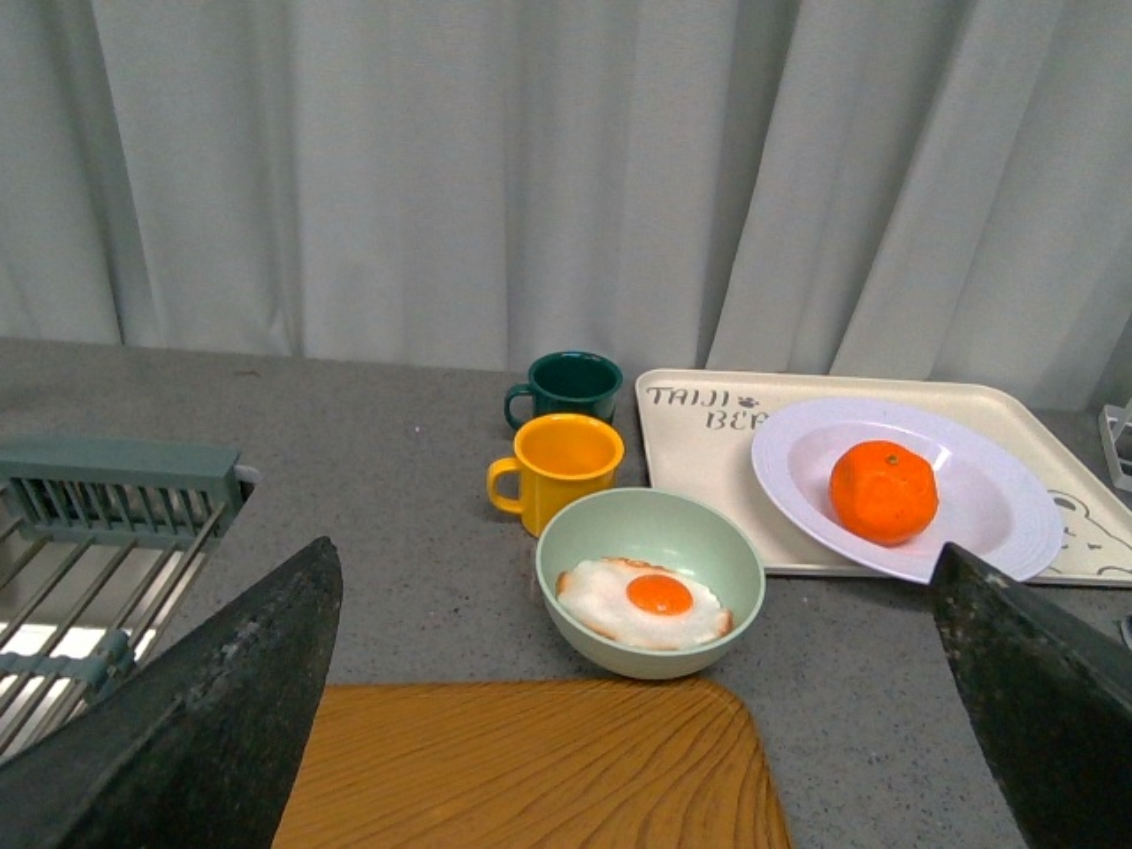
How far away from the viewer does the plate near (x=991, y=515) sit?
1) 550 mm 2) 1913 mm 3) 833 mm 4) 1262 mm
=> 1)
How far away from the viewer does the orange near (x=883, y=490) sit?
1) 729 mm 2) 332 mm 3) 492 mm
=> 3)
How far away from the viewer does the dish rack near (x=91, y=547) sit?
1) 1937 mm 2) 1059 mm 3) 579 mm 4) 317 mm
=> 3)
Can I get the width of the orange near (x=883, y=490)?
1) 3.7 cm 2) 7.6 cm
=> 2)
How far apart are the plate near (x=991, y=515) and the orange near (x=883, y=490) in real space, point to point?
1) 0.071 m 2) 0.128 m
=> 2)
